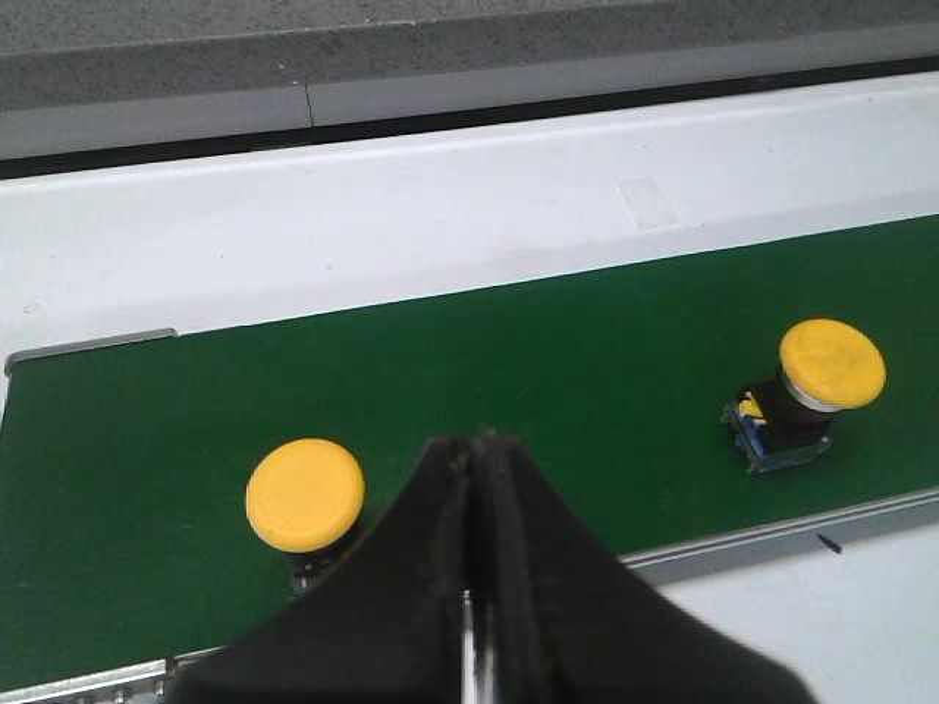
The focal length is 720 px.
If the picture stays fixed, which way must the frame move to put the yellow button at (304, 495) in the centre, right or left?
=> left
If the image were cropped to keep only x < width / 2, would the yellow button at (304, 495) be cut out?
=> no
